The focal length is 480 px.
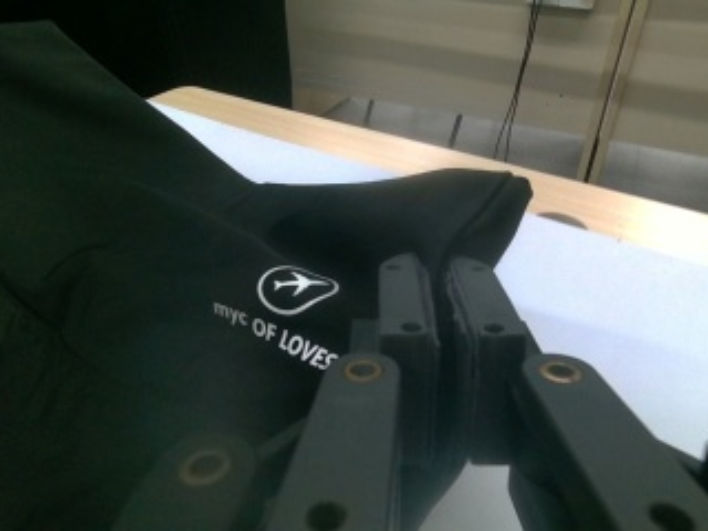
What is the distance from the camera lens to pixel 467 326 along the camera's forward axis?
0.081 m

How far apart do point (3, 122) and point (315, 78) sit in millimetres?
1583

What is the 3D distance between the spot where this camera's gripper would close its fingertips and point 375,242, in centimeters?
4.1

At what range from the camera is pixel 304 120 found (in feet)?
1.844

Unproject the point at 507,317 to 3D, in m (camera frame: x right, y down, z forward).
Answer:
(0.026, 0.009, 0.080)

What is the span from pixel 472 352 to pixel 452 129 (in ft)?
5.862

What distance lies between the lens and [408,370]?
0.077 m

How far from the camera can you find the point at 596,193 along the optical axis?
41.0 centimetres

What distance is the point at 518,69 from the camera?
132.6cm

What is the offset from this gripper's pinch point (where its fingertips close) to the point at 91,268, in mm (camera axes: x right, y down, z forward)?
(-119, -5, 84)

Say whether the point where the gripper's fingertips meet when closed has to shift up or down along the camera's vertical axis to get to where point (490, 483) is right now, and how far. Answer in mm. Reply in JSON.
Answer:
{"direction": "down", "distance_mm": 89}

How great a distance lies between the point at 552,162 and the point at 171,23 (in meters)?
1.277

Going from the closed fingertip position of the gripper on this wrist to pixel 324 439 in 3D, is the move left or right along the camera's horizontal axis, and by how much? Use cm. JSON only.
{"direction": "left", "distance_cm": 2.1}

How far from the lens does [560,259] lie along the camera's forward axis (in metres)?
0.313

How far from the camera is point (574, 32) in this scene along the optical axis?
3.955ft

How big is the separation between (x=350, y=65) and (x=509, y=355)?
1.666 m

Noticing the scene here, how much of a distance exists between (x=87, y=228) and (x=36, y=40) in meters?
0.115

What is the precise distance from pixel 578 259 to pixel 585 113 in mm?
1206

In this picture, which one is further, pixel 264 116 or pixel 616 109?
pixel 616 109

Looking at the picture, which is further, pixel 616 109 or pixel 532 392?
pixel 616 109

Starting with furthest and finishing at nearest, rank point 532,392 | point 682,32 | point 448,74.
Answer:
point 448,74 → point 682,32 → point 532,392

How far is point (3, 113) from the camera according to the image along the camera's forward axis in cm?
23.0

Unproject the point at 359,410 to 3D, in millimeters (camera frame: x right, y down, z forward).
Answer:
(1, 19, 62)

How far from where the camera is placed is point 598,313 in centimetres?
27.5

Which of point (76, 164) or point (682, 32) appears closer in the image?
point (76, 164)

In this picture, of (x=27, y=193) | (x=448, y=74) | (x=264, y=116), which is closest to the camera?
(x=27, y=193)

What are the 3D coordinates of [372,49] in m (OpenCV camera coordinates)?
(0.062, -0.684, 1.521)
